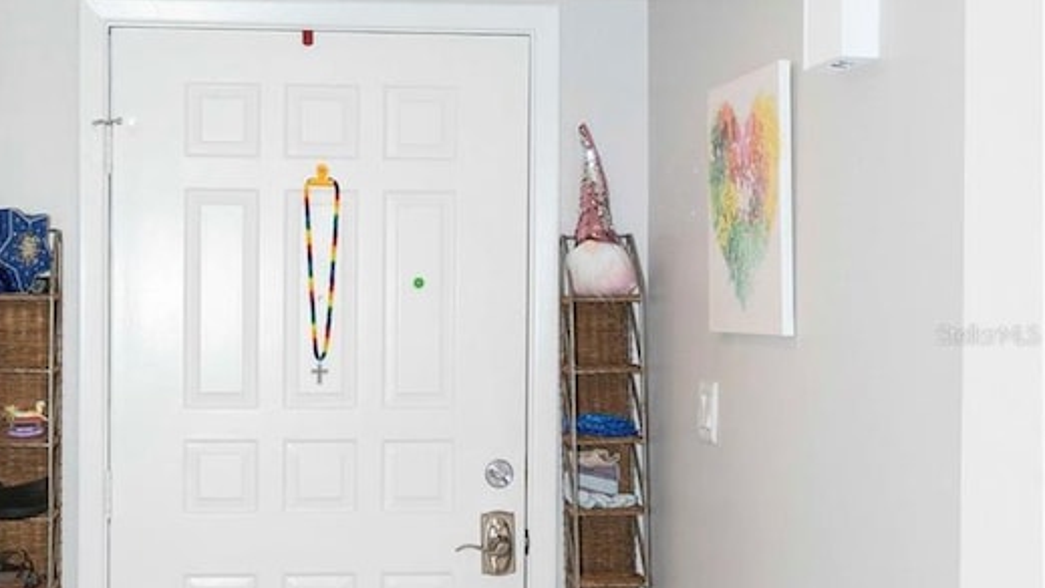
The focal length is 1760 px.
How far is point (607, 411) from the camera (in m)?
4.152
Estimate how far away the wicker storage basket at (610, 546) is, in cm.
412.5
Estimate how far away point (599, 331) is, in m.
4.145
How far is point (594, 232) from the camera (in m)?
4.051
